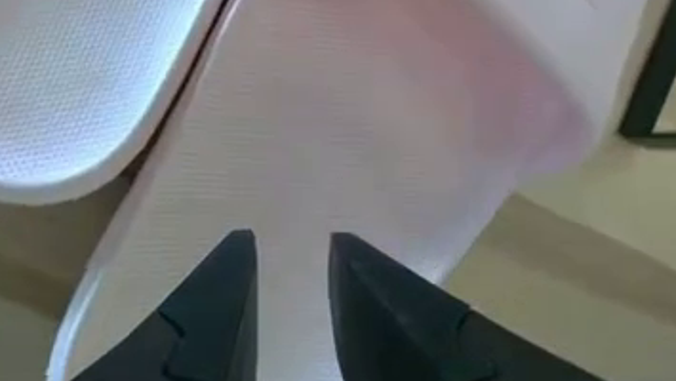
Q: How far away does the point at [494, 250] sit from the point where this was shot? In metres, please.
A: about 0.208 m
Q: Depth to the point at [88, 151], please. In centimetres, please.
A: about 14.1 cm
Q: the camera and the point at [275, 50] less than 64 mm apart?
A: no
